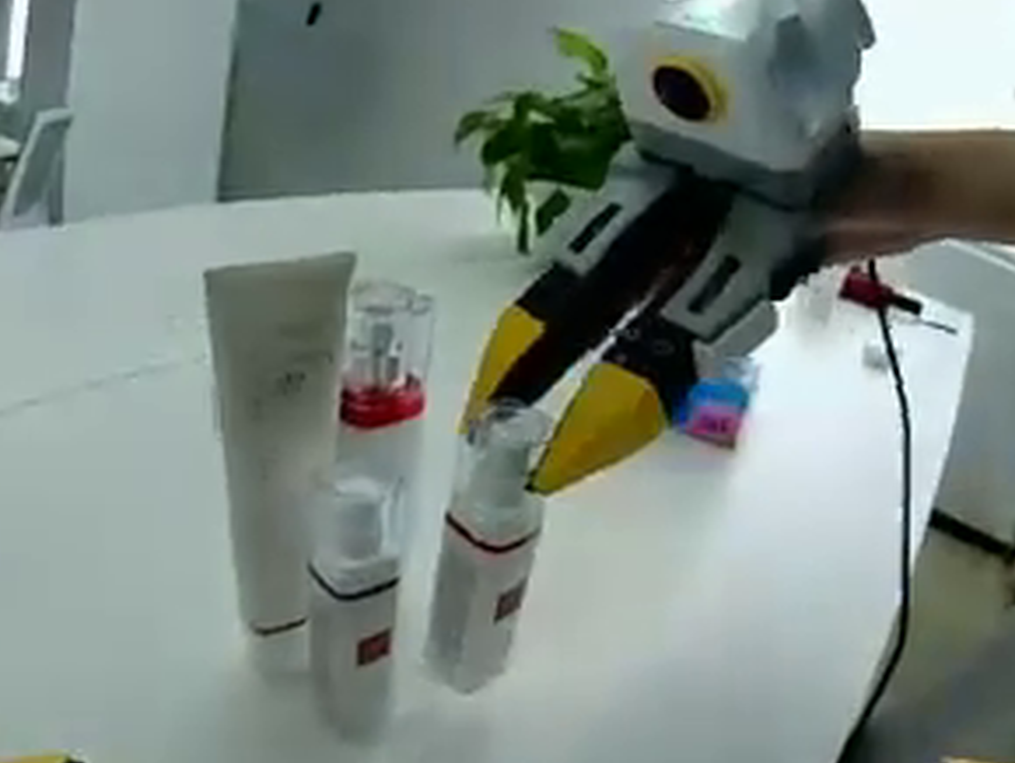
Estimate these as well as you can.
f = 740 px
Input: Pulling the white tube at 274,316 toward the side edge of the photo it's farthest from: right or left? Format: JSON
Output: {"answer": "right"}
Input: If a vertical line swept across the image from left to right, which would it hit last: the small bottle at 491,526 or the white tube? Format: JSON
Output: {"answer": "the small bottle"}
Input: Would the small bottle at 491,526 need a longer hook than the potted plant to pull it in to the camera? Format: JSON
Output: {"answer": "no"}
Input: Suppose the gripper picks items starting from the bottom of the frame and working up. Which of the potted plant or the white tube does it pick first? Format: JSON
Output: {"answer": "the white tube"}
Input: If the potted plant and the small bottle at 491,526 were slid sideways until both sat on one line of sight from the camera, which would be hidden behind the other, the potted plant or the small bottle at 491,526? Format: JSON
Output: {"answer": "the potted plant"}
